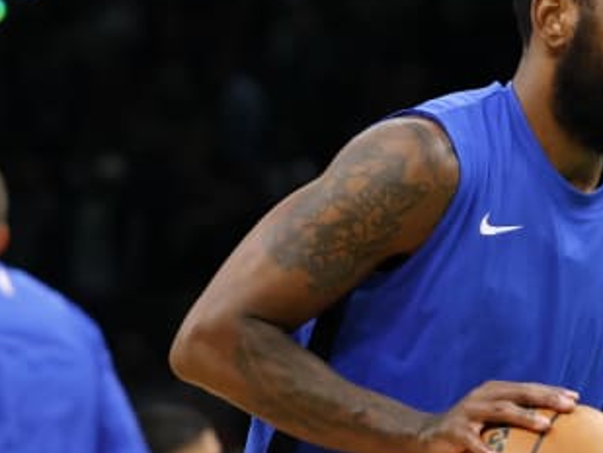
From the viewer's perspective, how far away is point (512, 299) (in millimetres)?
8532

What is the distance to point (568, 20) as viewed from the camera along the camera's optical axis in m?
8.69

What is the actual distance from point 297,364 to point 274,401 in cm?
7

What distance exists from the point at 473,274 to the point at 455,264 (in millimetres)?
43

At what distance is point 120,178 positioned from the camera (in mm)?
32290

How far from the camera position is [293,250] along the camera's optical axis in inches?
320

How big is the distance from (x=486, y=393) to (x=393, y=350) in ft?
2.31

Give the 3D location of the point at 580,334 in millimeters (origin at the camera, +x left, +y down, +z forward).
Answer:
(-508, 197, 8771)

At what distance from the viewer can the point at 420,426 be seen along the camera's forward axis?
25.9 ft

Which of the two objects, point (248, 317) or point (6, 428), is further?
point (6, 428)

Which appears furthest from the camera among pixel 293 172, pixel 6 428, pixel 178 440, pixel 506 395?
pixel 293 172

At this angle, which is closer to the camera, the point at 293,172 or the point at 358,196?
the point at 358,196

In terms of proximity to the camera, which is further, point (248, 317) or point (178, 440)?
point (178, 440)

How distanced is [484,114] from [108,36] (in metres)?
26.3

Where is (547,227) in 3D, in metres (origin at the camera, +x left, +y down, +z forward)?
(-0.44, 0.00, 8.68)

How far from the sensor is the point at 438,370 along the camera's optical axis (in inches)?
334

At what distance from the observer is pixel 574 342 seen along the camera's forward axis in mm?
8755

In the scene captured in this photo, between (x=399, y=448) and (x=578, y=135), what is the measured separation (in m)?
1.09

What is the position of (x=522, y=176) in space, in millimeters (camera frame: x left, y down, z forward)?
(-397, -90, 8673)

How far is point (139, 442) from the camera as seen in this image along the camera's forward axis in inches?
580

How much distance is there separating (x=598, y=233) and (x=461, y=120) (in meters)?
0.43

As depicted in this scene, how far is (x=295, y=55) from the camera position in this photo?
112 feet

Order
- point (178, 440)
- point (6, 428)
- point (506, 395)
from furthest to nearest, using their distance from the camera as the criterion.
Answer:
point (178, 440) → point (6, 428) → point (506, 395)
